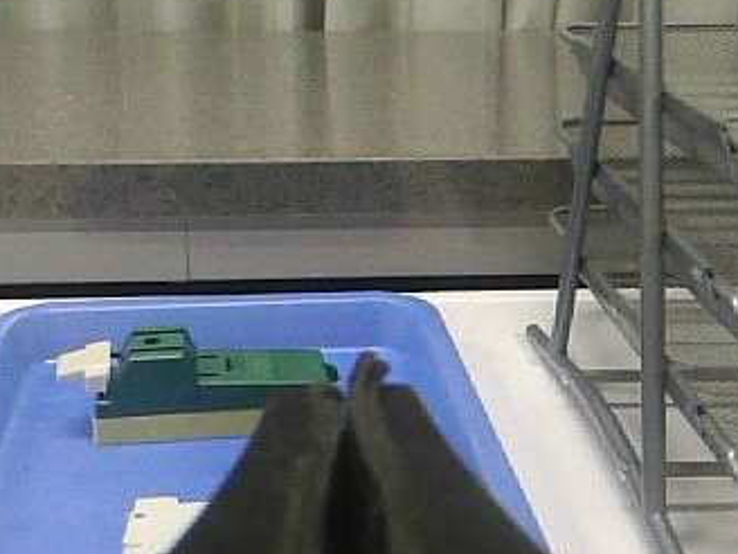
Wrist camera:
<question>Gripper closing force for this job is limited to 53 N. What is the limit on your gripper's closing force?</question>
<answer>53 N</answer>
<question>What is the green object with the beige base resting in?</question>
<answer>It is resting in a blue tray.</answer>
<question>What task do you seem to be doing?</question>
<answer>Probably picking up parts from a tray</answer>
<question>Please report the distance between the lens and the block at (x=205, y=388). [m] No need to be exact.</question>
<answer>0.55 m.</answer>
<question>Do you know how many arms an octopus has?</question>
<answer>Eight arms</answer>
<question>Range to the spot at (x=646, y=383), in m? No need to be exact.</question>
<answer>0.48 m.</answer>
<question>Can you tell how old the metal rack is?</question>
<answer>No, I can't tell its age from the photo</answer>
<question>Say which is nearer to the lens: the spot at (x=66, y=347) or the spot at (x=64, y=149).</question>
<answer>The spot at (x=66, y=347).</answer>
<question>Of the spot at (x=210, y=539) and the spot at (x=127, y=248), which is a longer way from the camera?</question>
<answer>The spot at (x=127, y=248).</answer>
